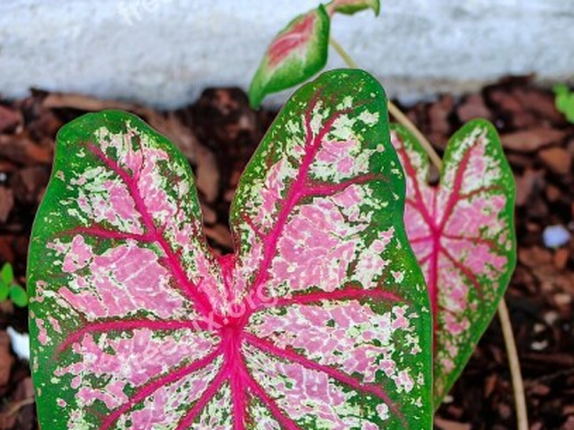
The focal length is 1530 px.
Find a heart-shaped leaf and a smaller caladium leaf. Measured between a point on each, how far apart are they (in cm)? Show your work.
Heart-shaped leaf: at (236, 367), depth: about 49.0 cm
Smaller caladium leaf: at (460, 238), depth: about 55.9 cm
Gap across the image: about 9.5 cm
Depth gap = 55.9 - 49.0 = 6.9 cm
Straight-line distance = sqrt(gap across the image^2 + depth gap^2) = sqrt(9.5^2 + 6.9^2) = 11.7 cm
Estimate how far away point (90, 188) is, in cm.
47.7
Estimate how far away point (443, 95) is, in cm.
69.8
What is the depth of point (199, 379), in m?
0.489
